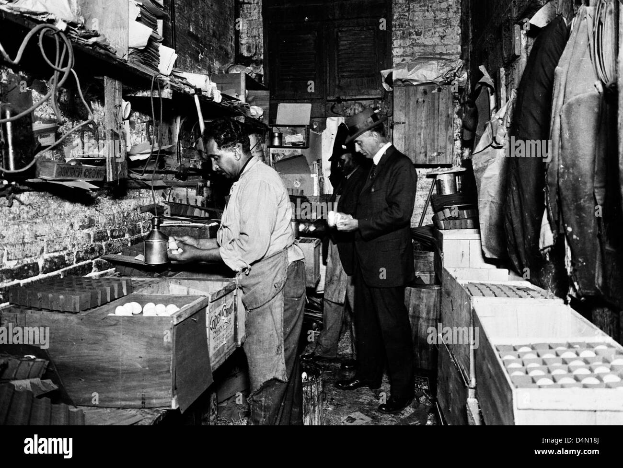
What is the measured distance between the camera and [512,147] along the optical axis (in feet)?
9.44

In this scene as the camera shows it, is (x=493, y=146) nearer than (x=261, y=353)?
No

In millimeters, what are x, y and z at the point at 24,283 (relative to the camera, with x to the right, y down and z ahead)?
(-1436, 248, 2289)

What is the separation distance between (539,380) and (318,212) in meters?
3.95

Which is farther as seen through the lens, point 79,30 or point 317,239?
point 317,239

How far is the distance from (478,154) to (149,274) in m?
2.56

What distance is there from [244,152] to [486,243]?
1.99 m

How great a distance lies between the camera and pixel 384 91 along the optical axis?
5895 mm

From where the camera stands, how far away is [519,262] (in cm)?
299

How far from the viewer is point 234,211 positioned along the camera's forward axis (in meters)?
2.77

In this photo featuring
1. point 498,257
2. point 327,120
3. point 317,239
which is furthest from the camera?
point 327,120

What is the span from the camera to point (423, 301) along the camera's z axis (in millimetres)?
4078

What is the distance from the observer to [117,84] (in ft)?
9.26

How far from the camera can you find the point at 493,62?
4258 mm

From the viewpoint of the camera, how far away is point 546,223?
251 cm

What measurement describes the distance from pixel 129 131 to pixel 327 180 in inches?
123

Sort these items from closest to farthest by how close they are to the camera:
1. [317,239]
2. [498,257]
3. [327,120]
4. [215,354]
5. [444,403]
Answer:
[215,354] < [444,403] < [498,257] < [317,239] < [327,120]

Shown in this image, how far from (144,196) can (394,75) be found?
3490mm

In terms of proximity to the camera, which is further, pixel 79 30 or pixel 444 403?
pixel 444 403

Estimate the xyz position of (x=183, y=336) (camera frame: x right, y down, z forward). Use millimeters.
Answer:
(-560, 451, 2004)

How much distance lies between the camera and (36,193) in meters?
2.37

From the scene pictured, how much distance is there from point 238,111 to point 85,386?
10.8ft

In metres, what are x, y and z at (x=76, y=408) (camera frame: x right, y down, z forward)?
(-0.88, 0.65, 1.71)
